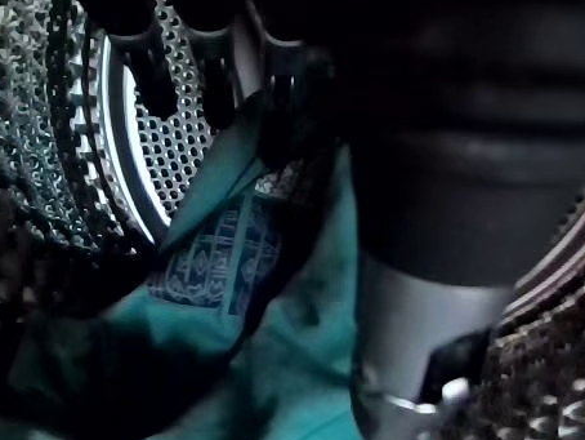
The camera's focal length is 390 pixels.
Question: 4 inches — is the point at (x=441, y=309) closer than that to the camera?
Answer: Yes

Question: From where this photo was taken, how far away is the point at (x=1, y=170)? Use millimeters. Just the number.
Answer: 289

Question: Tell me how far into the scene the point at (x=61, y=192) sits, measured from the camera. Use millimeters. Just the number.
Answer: 369

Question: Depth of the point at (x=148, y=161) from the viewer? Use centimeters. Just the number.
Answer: 43.4

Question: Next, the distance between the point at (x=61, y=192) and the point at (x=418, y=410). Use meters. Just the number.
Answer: 0.389

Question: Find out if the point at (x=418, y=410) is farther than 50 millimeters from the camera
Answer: Yes

